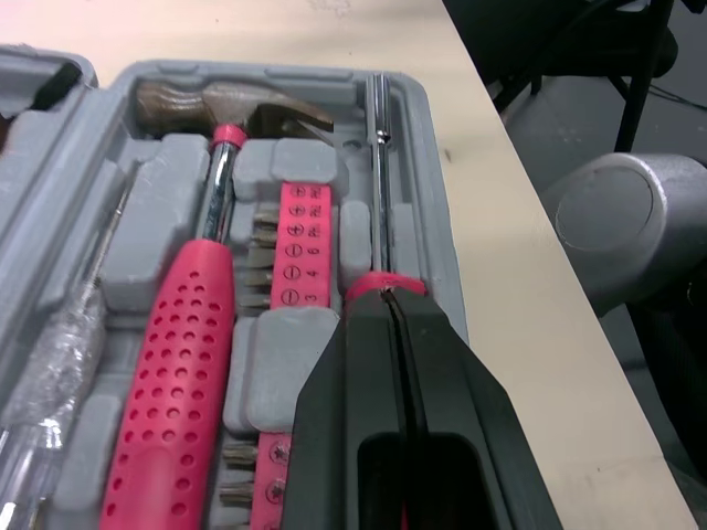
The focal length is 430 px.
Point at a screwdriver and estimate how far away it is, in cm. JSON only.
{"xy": [50, 392], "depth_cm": 10.2}
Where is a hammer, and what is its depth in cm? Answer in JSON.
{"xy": [158, 480], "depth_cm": 8.8}
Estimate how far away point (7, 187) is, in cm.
13.4
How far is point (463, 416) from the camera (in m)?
0.06
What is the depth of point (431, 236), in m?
0.13
